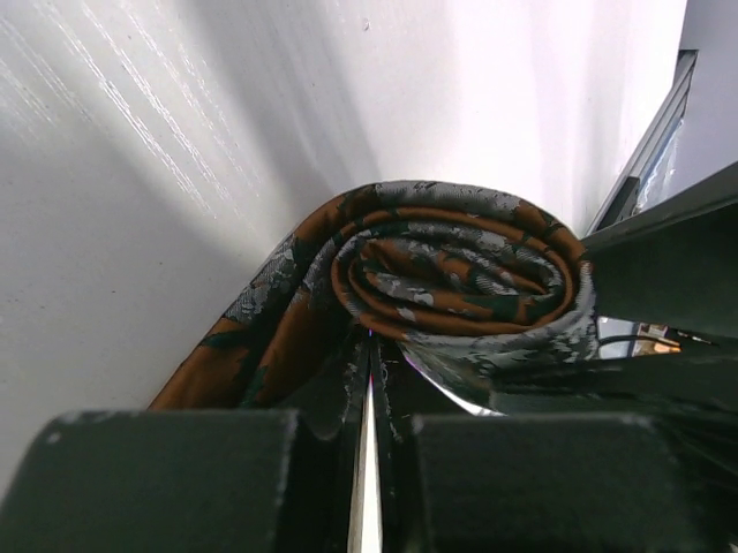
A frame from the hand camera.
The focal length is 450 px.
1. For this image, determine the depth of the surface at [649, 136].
around 18.2 in
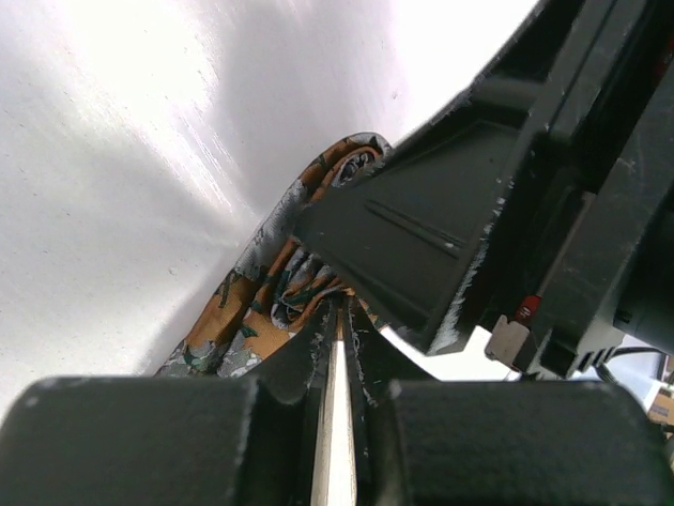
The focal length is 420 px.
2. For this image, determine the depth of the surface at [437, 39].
around 7.4 in
